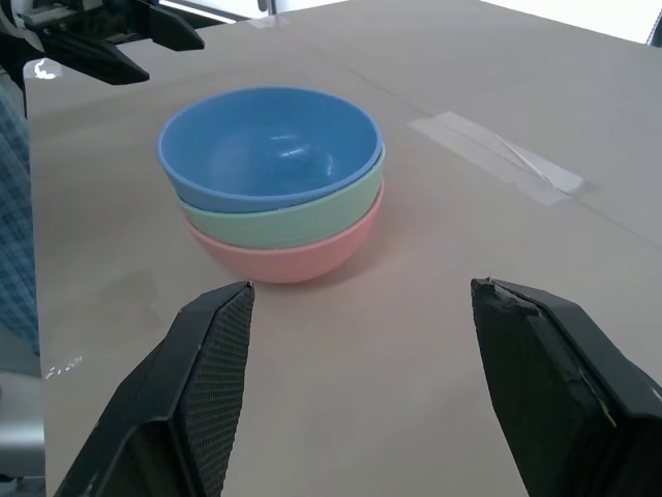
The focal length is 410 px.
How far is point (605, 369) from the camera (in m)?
0.061
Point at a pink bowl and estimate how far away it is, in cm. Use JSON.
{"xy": [302, 263], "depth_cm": 23.3}
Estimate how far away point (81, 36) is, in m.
0.311
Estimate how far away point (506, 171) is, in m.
0.364
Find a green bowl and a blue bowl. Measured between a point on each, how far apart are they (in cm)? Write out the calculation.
Green bowl: pixel (306, 223), depth ≈ 21.2 cm
Blue bowl: pixel (253, 149), depth ≈ 29.7 cm
Offset in the image plane ≈ 7.2 cm
Depth offset = 29.7 - 21.2 = 8.5 cm
Distance = √(offset in the image plane² + depth offset²) = √(7.2² + 8.5²) = 11.1 cm
